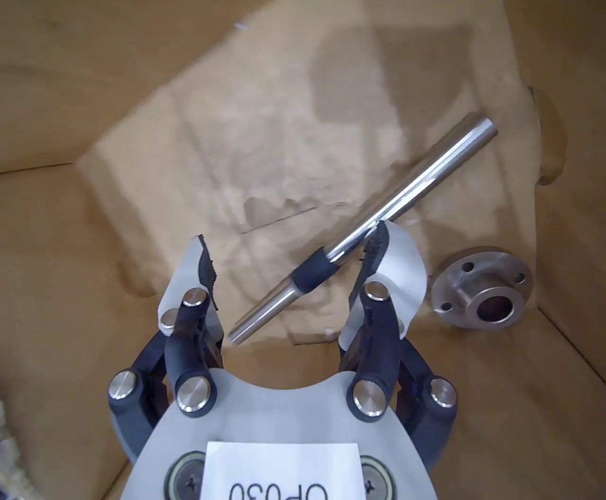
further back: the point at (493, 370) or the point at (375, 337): point at (493, 370)
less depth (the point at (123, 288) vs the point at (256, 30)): point at (256, 30)
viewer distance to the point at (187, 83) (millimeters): 132
